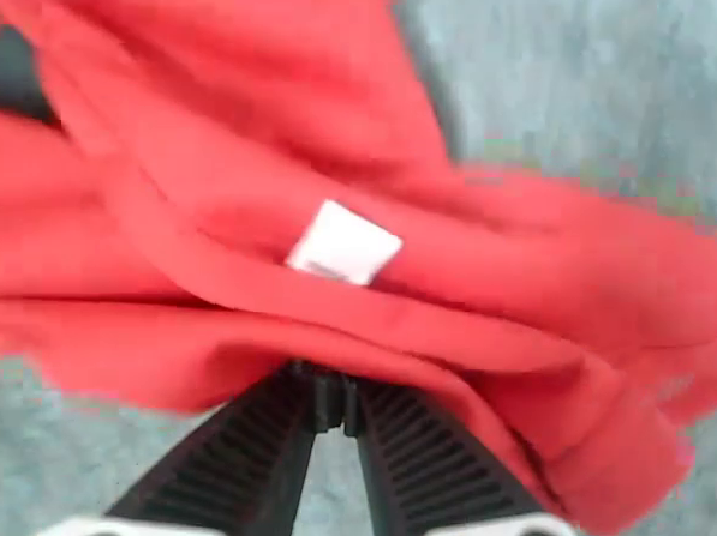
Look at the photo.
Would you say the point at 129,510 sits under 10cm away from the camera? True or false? True
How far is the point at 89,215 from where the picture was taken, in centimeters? The depth is 12.6cm.
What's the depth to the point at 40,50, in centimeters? Maybe 12.0cm.
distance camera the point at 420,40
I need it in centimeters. Approximately 13.0cm.
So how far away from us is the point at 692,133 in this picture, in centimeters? Depth: 14.0cm.
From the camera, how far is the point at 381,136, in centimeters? 12.7cm, roughly.
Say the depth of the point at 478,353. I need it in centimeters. Somewhere near 12.7cm.
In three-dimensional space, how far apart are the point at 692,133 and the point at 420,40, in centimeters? My estimate is 7.6cm.
